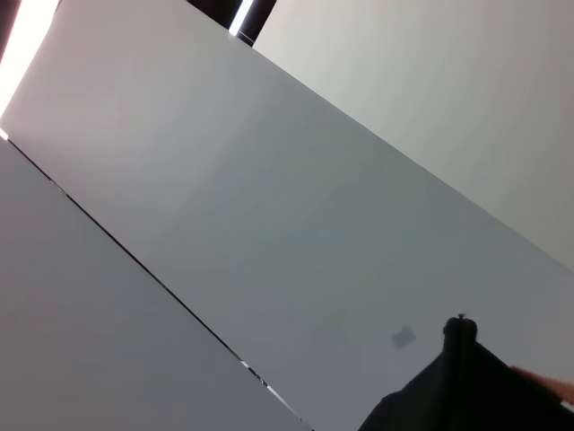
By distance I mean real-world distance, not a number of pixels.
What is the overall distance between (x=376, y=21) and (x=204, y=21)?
3.382ft

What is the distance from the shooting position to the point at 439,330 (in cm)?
69.3

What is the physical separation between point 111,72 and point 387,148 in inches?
18.76

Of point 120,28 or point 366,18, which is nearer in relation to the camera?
point 120,28

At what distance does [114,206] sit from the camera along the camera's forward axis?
0.900m

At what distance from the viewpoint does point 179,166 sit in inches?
33.40

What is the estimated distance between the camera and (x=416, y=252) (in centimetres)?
70.3

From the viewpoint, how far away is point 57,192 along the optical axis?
3.094 feet

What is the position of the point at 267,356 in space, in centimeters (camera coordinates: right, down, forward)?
(-1.9, 20.0, 78.9)

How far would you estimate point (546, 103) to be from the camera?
5.033ft

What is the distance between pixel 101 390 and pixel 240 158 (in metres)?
0.369

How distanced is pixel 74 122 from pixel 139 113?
0.435 ft

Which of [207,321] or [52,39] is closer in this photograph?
[207,321]

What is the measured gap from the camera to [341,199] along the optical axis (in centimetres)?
74.2

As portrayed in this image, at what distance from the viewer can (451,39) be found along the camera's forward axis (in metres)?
1.627

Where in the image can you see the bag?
(462, 377)

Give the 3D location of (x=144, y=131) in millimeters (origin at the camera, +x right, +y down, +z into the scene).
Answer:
(-217, -138, 874)

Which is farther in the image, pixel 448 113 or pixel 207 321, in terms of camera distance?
pixel 448 113
